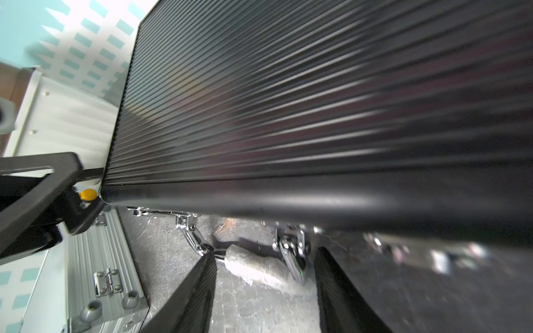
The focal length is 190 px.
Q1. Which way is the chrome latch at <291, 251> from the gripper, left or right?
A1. Right.

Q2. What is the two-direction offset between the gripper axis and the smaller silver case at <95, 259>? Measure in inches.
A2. 7.8 in to the left; 4.2 in down.

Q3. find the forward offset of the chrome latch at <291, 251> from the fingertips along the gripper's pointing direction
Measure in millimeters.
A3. 14 mm.

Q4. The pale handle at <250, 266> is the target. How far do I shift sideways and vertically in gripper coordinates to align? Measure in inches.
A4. 0.3 in to the left; 1.1 in down.

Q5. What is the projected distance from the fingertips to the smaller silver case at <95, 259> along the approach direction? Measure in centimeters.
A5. 8.4 cm.

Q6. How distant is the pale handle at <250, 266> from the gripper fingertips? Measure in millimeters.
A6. 37 mm.

